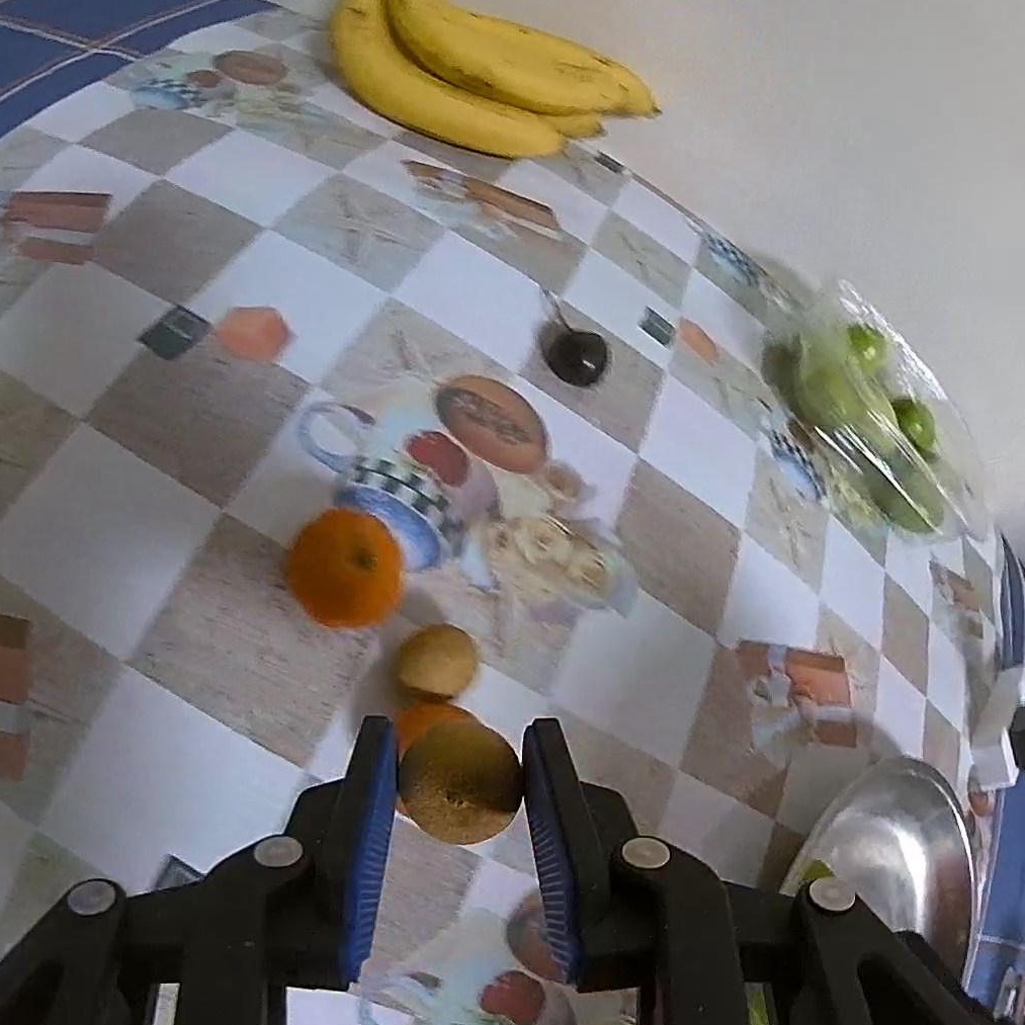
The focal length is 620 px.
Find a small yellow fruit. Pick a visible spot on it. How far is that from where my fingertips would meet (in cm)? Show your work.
Where the fingertips would meet: pixel (452, 732), depth ≈ 13.1 cm
Small yellow fruit: pixel (439, 655), depth ≈ 19.2 cm
Ahead = object depth - fingertip depth = 19.2 - 13.1 = 6.1 cm
Right of the fingertips ≈ -0.4 cm
Down from the fingertips ≈ -0.9 cm
Straight-line distance = √(ahead² + right² + down²) = √(6.1² + (-0.4)² + (-0.9)²) = 6.2 cm
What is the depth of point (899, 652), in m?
0.31
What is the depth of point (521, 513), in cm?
24.1
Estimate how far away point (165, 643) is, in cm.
18.1
